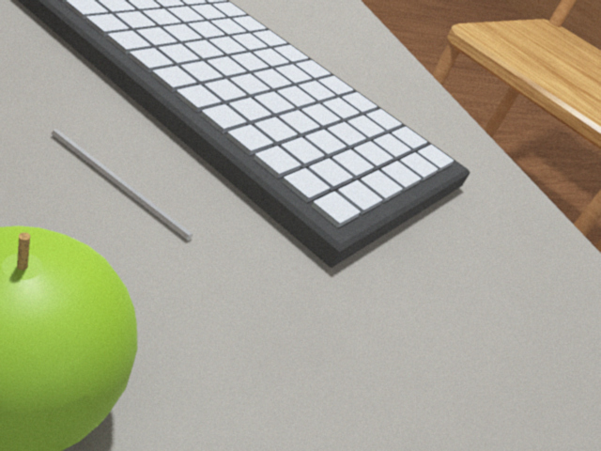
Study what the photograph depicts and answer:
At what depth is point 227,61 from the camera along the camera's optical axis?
1.179 feet

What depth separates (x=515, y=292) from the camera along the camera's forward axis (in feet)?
1.023

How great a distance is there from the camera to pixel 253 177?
291 mm

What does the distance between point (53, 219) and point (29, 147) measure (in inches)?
1.85

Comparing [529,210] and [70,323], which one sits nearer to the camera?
[70,323]

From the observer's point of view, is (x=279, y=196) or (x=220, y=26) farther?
(x=220, y=26)

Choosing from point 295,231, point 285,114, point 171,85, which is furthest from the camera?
point 285,114

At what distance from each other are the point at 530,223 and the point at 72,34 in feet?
0.908

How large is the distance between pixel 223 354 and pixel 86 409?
7.5 centimetres

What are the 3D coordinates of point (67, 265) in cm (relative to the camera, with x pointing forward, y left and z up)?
(16.0, 5.9, -1.0)

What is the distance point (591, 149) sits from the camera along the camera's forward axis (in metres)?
2.171

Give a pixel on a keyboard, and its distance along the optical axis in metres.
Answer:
[263, 116], 0.327 metres

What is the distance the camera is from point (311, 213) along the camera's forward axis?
0.282 meters

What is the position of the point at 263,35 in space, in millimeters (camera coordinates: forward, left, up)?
(402, 24, 121)

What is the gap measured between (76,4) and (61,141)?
4.38 inches

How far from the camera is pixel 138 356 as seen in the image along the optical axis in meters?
0.214

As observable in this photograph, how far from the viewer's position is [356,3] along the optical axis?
56.0 centimetres

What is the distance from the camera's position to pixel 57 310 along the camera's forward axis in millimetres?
150
